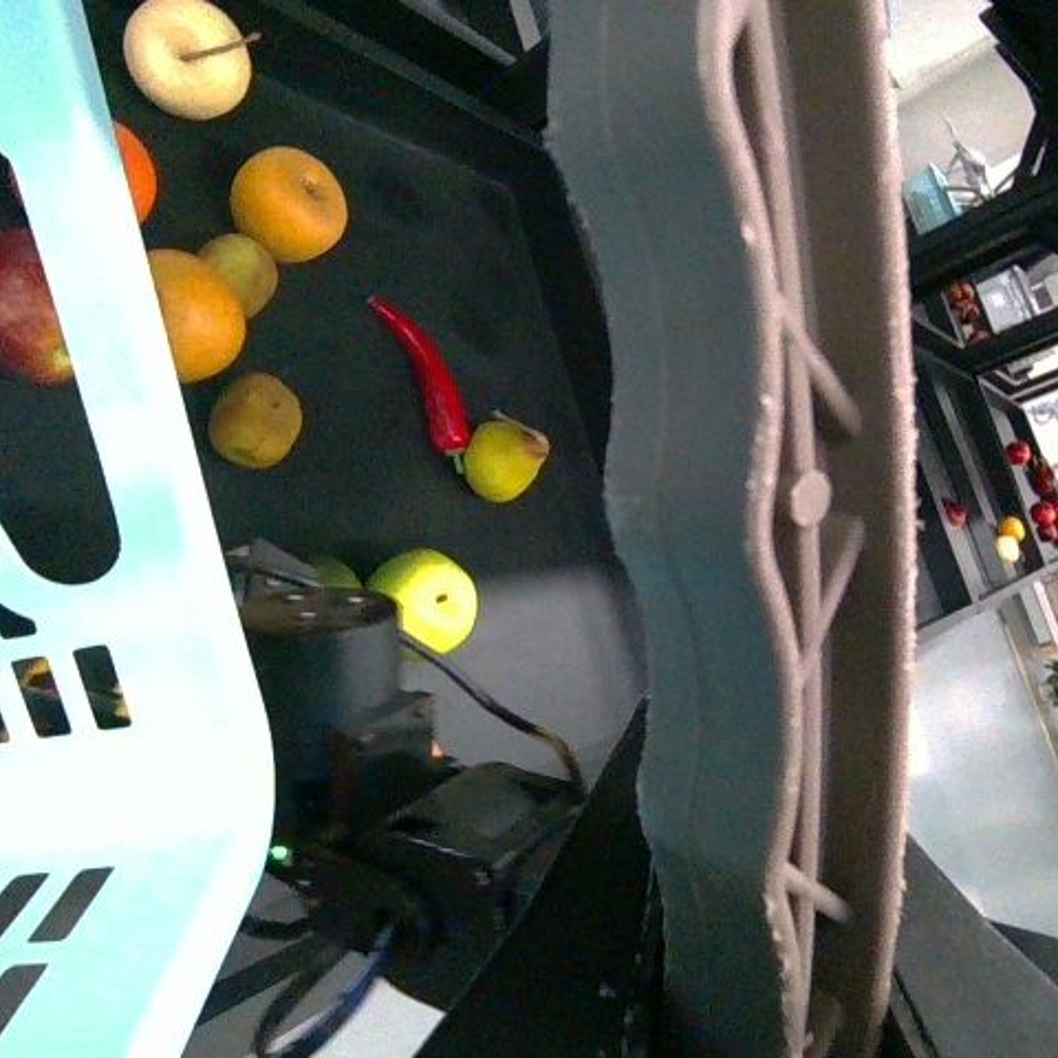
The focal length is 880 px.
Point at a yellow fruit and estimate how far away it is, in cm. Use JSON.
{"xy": [254, 419], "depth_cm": 55.1}
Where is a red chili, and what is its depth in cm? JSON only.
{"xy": [437, 384], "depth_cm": 73.2}
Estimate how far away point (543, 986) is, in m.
0.061
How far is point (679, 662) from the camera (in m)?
0.065
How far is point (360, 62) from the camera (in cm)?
73.6
